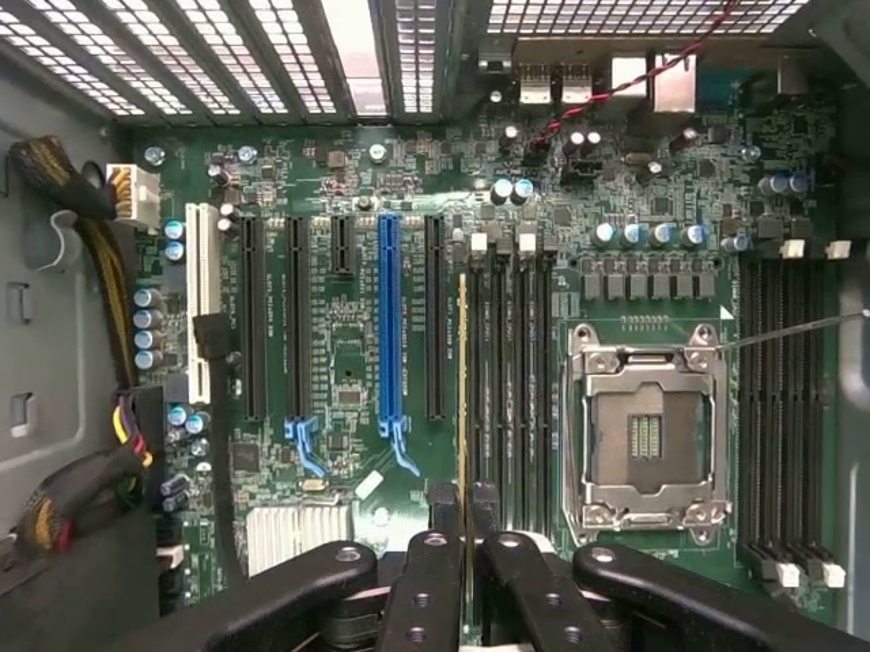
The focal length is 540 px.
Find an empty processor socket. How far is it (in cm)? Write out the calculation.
Location: (642, 429)
Edge pixels: (646, 347), (646, 529)
Size in the image = 529 − 347 = 182 px
Physical size ≈ 8.3 cm
Distance = focal length × physical size / size in the image = 540 × 8.3 / 182 = 24.6 cm
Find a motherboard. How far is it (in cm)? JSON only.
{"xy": [340, 367], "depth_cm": 24.5}
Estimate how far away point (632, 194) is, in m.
0.245
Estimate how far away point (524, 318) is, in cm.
24.3
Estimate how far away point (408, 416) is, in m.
0.245
